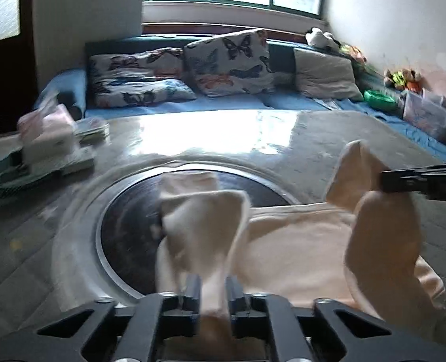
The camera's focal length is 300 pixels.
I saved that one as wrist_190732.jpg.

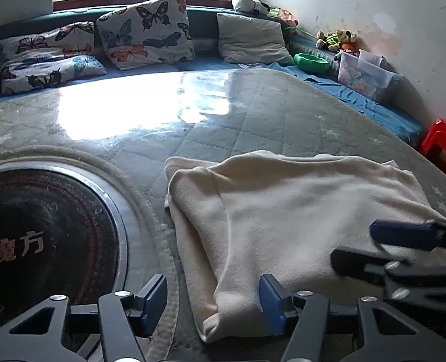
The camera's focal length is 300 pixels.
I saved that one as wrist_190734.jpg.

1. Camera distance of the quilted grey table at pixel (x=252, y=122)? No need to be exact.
Roughly 39 cm.
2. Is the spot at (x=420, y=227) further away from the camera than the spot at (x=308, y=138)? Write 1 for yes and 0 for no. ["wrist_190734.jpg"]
0
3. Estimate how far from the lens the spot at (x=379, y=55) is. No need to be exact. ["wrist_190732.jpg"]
230 cm.
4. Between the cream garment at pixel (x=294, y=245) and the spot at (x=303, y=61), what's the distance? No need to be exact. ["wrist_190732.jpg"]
The distance is about 220 cm.
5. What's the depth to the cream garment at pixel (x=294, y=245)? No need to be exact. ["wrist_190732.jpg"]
About 30 cm.
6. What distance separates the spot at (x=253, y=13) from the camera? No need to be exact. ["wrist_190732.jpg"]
I'd say 254 cm.
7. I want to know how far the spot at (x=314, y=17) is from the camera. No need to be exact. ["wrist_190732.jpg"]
Roughly 286 cm.
